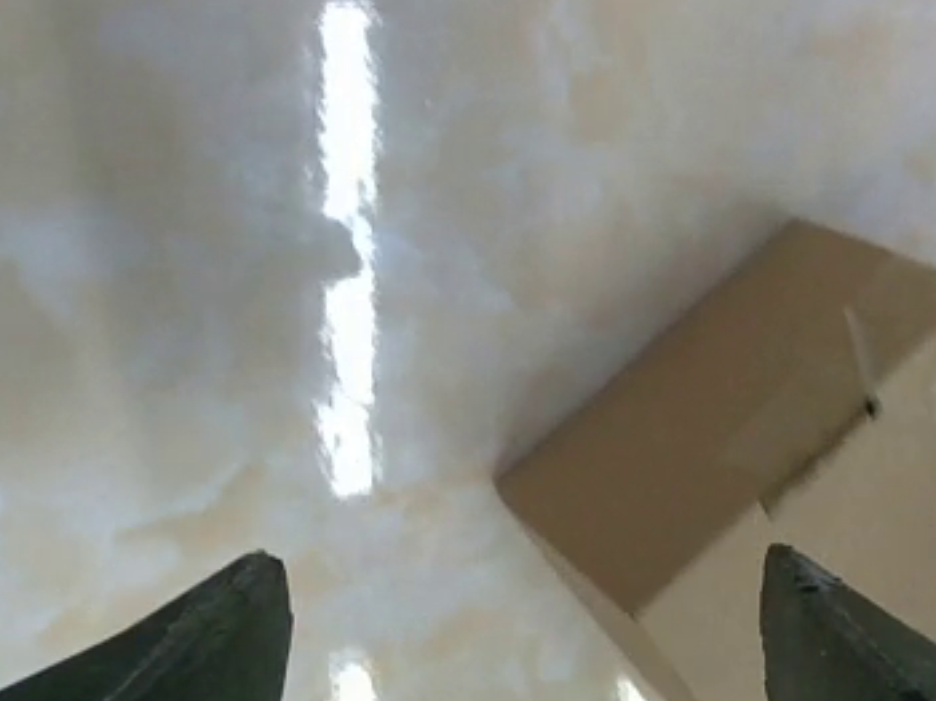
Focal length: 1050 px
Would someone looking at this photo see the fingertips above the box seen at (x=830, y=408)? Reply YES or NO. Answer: NO
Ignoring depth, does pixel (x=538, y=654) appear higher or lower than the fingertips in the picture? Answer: lower
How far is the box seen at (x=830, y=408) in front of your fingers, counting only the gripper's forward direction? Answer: 4.8 centimeters
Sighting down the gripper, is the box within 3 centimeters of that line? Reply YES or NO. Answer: NO
